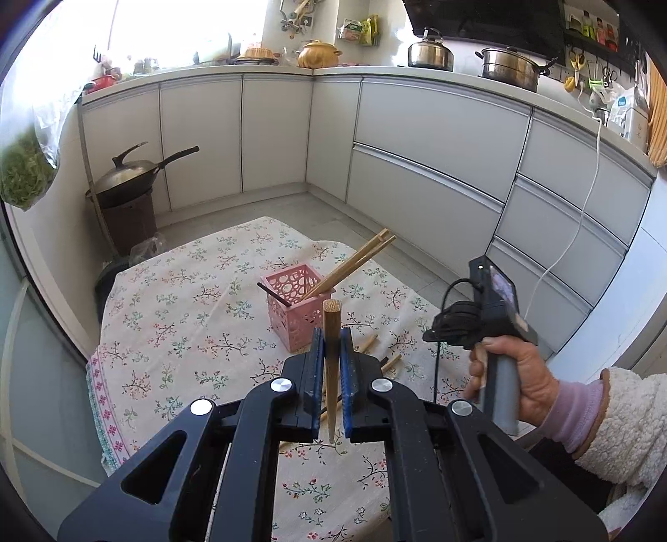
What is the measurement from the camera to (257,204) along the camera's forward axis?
4.531 feet

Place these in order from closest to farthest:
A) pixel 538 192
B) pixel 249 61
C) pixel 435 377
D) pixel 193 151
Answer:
1. pixel 435 377
2. pixel 538 192
3. pixel 193 151
4. pixel 249 61

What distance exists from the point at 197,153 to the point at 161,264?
81.0 centimetres

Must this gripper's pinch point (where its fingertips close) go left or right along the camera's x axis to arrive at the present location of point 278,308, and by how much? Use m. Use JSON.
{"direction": "left", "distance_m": 0.077}

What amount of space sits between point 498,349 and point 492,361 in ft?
0.05

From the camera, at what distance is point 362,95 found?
92.9cm

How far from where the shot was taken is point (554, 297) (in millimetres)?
580

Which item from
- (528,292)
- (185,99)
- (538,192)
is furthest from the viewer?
(185,99)

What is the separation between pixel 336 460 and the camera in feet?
0.83

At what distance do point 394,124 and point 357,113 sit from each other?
0.745ft

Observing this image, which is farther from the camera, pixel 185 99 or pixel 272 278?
pixel 185 99

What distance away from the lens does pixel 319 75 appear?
106.2 cm

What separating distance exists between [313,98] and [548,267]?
135.6 centimetres

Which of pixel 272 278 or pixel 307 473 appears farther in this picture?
pixel 272 278

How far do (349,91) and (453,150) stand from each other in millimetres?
599

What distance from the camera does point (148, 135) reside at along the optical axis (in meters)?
0.80

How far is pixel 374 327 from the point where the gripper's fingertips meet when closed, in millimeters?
314

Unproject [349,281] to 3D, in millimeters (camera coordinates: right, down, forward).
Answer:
(31, 18, 520)

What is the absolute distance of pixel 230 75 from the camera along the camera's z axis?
86.6 centimetres

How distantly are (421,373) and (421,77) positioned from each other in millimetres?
915

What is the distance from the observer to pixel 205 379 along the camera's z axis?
0.32 m

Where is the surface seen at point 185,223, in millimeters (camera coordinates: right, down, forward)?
(-766, -253, 1155)

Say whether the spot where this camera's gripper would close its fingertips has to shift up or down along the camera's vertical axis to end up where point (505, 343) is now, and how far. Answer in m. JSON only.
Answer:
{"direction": "down", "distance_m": 0.038}

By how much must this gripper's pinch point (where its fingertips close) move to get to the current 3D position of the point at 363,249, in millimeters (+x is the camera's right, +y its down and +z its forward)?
(34, -61, 161)

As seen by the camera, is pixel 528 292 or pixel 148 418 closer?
pixel 148 418

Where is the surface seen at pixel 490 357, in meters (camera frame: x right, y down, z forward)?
(0.169, 0.091, 0.230)

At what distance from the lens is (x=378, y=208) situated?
1.11 meters
